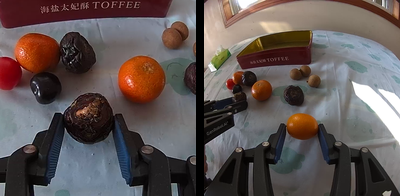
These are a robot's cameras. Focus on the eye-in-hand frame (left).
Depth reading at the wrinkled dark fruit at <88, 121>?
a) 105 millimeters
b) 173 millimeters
a)
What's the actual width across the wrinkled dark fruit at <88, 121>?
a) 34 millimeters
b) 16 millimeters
a)
